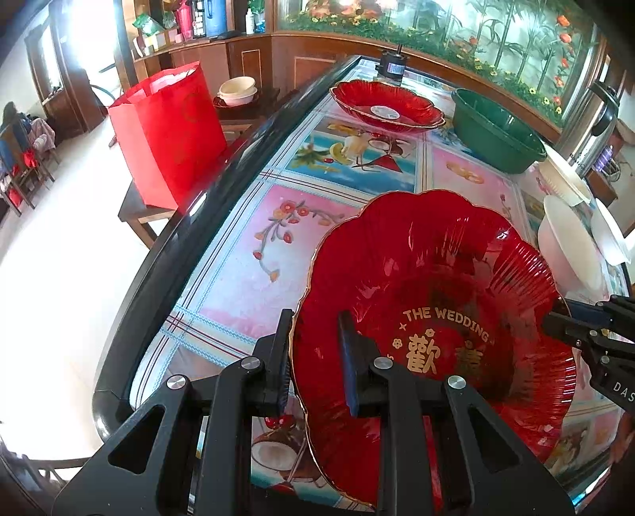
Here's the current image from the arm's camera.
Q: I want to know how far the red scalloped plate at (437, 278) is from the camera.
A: About 6.3 inches.
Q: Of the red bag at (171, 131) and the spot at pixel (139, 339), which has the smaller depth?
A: The spot at pixel (139, 339).
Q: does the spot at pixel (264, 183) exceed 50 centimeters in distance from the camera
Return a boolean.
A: False
